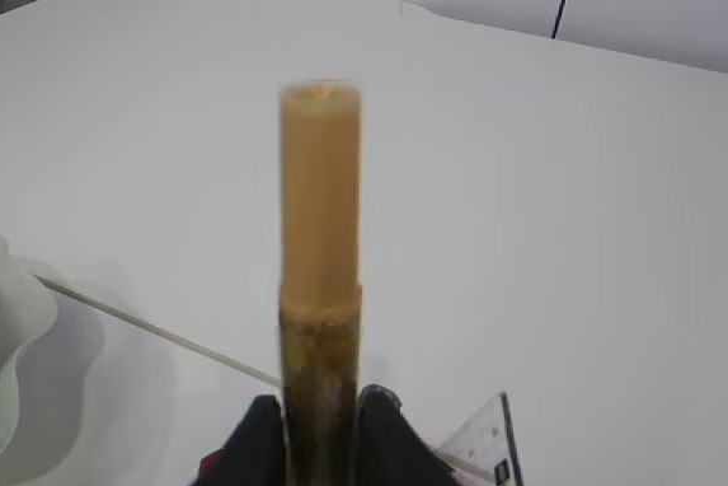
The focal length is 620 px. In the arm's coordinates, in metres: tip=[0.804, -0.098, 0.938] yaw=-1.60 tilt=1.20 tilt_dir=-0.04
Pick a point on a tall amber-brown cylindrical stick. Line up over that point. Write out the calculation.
Tall amber-brown cylindrical stick: at (320, 191)
Going straight down, the gripper lands at: (318, 411)
Error right in the image ≈ -0.001 m
Error up in the image ≈ 0.008 m
Image right, in the arm's axes = (cos(yaw), sin(yaw)) = (cos(-1.60), sin(-1.60)) = (-0.029, -1.000)
Image up, in the arm's axes = (-sin(yaw), cos(yaw)) = (1.000, -0.029)
Move = error right × image right + error up × image up = -0.001 × (-0.029, -1.000) + 0.008 × (1.000, -0.029) = (0.008, 0.001) m
New position = tip + move = (0.804, -0.098) + (0.008, 0.001) = (0.812, -0.097) m
Length of the move = √(0.008² + 0.001²) = 0.008 m
Lined up already (within 0.02 m)? 0.008 < 0.02, so yes
